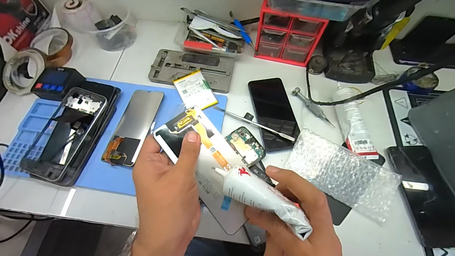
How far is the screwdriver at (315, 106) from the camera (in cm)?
40.1
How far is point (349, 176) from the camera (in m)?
0.333
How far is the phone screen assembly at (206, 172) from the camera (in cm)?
25.4
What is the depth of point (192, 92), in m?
0.408
